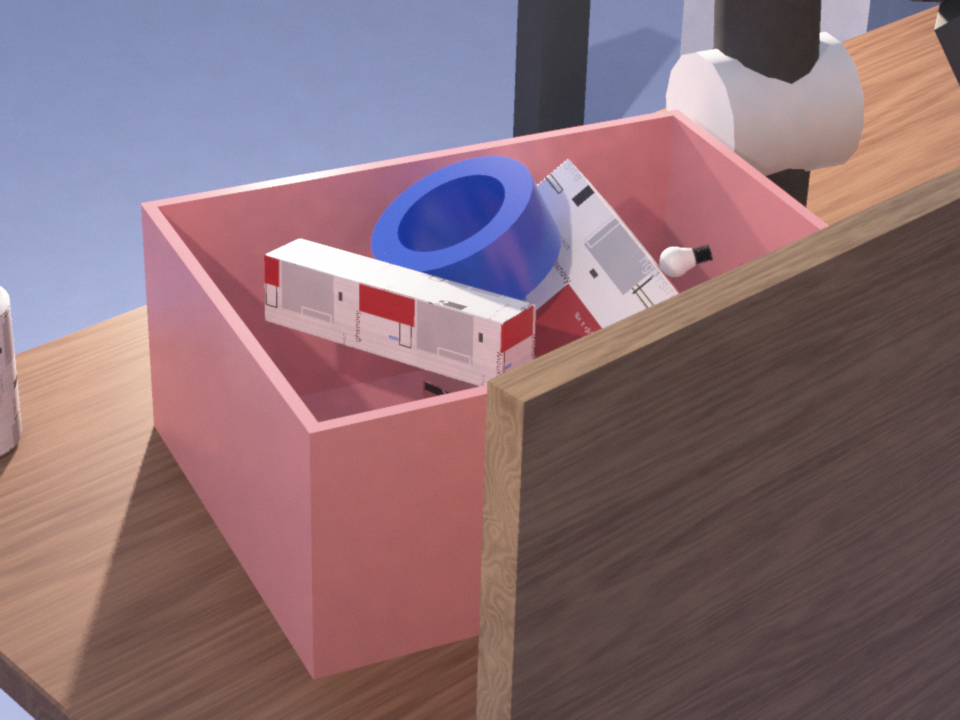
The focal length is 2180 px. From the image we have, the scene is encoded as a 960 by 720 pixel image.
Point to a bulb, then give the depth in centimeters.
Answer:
(683, 259), 144.7 centimeters

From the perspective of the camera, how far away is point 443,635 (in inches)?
51.05

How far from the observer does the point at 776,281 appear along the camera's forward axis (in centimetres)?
89.2

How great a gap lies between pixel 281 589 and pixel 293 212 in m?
0.287

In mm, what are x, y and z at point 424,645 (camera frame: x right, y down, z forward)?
(-33, 169, 1294)

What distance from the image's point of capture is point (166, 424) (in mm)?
1468

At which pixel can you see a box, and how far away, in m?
(397, 312), 1.339 m

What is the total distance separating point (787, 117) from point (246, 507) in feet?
1.662

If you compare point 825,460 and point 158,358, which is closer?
point 825,460

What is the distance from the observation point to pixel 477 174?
1.424m

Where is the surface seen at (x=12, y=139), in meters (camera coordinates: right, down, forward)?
(-0.725, -0.342, 3.385)

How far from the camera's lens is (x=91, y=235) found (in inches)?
122.67

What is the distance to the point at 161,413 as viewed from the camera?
1474 millimetres

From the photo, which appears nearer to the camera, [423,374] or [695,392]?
[695,392]

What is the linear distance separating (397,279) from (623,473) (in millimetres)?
506

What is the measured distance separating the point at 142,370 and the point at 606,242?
365mm

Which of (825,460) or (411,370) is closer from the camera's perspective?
(825,460)

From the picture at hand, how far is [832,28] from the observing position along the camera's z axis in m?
2.909

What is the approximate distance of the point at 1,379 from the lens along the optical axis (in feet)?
4.695
